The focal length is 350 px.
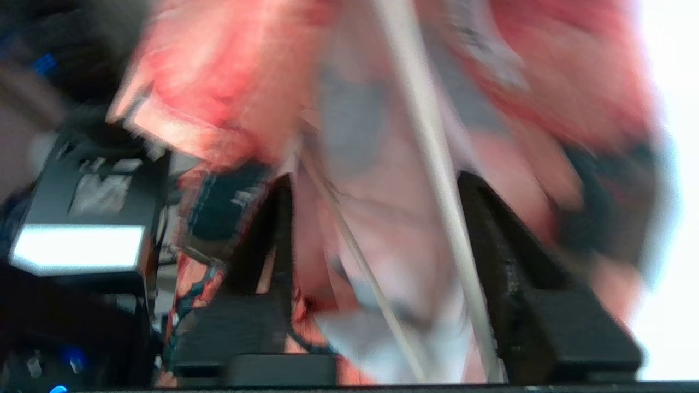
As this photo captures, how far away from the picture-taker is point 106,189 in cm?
48.1

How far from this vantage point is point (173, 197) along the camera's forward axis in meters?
0.495

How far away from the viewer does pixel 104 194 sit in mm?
477

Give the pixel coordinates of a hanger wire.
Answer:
(432, 164)

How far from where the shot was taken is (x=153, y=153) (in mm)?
509

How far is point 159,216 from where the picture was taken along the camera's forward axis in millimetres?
474

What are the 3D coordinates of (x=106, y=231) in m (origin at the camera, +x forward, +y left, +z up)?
(0.450, 0.313, -0.045)

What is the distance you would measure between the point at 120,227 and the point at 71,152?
6.28 inches

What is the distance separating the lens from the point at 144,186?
1.591ft

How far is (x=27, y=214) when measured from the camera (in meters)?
0.454

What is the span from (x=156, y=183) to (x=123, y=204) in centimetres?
5.0

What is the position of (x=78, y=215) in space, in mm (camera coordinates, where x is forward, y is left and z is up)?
(459, 356, -26)

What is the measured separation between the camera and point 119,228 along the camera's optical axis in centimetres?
45.2
